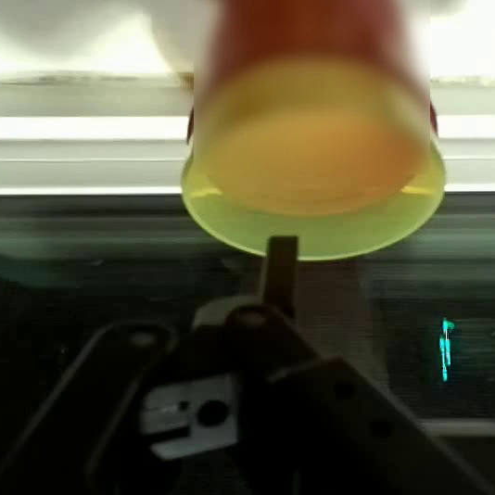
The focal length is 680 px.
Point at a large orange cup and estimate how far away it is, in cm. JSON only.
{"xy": [312, 165], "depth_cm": 18.2}
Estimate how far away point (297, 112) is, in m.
0.172
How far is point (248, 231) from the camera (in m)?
0.197
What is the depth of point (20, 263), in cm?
32.5
